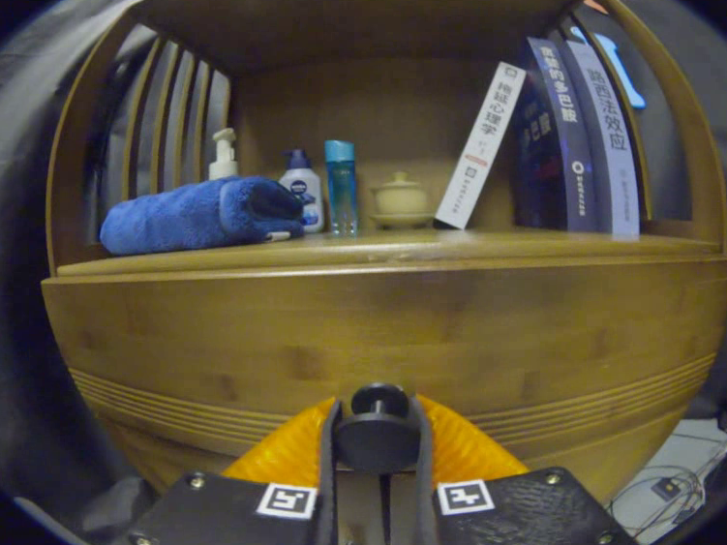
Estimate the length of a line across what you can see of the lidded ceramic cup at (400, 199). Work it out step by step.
Actual size: about 6.7 cm
Opposite edges: (374, 199), (428, 199)
Size in pixels = 428 - 374 = 54 px
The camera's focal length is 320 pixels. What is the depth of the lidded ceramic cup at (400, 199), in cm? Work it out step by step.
Depth = focal length * actual size / size in pixels = 320 * 6.7 / 54 = 39.7 cm
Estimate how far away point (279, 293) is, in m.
0.140
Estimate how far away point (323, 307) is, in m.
0.141
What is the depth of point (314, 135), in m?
0.452
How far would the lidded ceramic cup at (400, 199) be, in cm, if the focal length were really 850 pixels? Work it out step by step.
Depth = focal length * actual size / size in pixels = 850 * 6.7 / 54 = 105.5 cm
